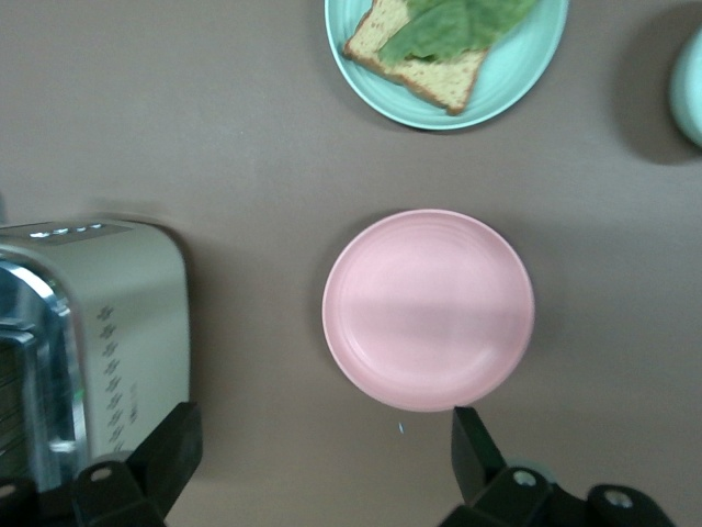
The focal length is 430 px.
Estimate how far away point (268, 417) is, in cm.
45.9
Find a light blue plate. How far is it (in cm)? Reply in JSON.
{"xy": [516, 63], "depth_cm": 37.0}
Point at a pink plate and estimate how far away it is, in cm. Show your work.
Position in the image: (428, 306)
Opposite edges: (323, 310), (533, 310)
Size in pixels = 533 - 323 = 210 px
Physical size ~ 20.4 cm
Depth = focal length * physical size / size in pixels = 430 * 20.4 / 210 = 41.8 cm
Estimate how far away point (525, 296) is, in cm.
40.8
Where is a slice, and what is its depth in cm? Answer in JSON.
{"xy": [444, 85], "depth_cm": 36.5}
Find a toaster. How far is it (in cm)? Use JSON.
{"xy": [95, 332], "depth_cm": 28.0}
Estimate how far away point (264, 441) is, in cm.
46.5
